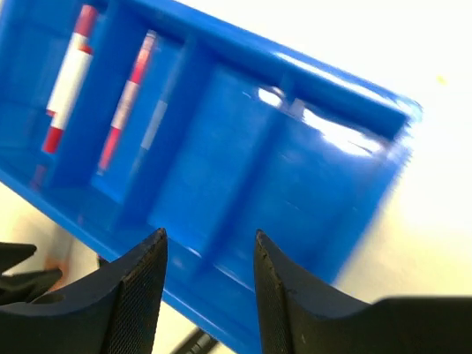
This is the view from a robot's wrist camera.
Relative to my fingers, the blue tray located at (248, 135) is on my right.
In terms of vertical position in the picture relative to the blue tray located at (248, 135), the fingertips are further down.
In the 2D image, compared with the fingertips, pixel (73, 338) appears lower.
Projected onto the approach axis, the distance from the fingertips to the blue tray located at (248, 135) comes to 15.8 centimetres.
